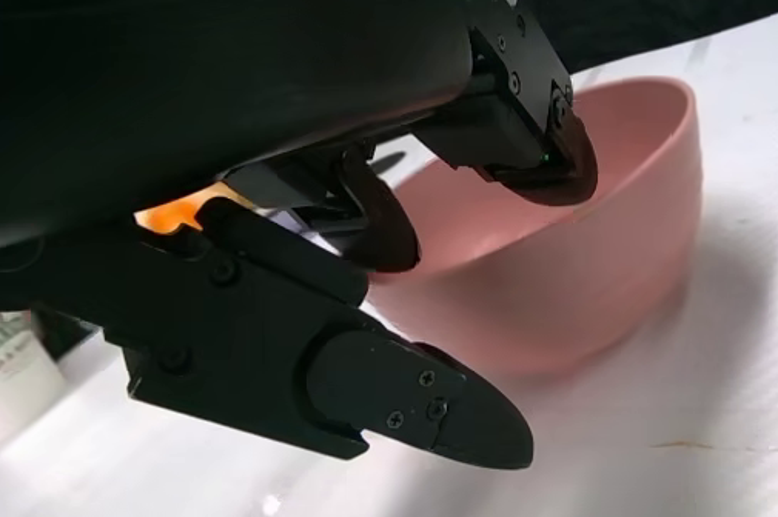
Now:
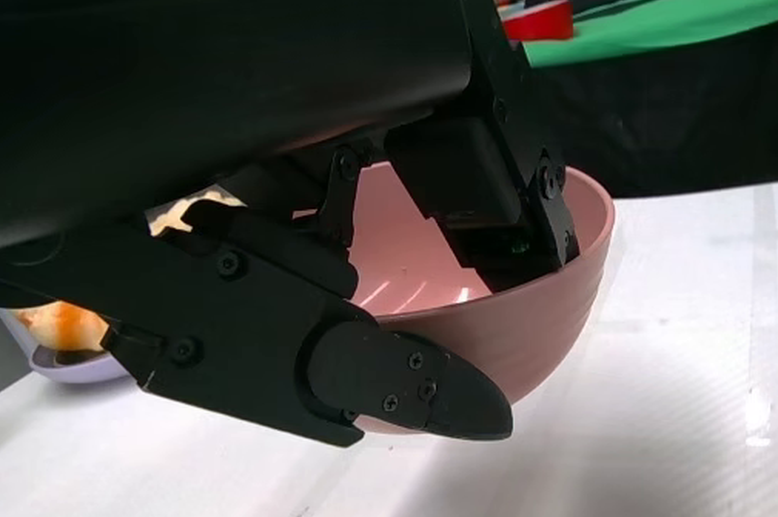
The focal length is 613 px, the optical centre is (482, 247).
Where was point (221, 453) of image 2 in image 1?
hidden
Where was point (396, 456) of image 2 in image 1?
hidden
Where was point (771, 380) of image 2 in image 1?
out of view
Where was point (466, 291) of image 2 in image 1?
hidden
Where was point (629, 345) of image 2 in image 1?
[713, 146]
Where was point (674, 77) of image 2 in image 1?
out of view
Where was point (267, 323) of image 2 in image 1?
on the gripper
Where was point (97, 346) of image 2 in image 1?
hidden
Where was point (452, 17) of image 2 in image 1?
on the gripper
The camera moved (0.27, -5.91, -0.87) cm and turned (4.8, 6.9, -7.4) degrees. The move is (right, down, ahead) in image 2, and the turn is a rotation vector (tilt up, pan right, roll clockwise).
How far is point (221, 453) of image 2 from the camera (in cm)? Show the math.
Match in image 1: hidden, so can't triangulate
Estimated depth ~ 32.2 cm
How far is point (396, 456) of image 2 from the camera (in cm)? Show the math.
Match in image 1: hidden, so can't triangulate
Estimated depth ~ 27.6 cm
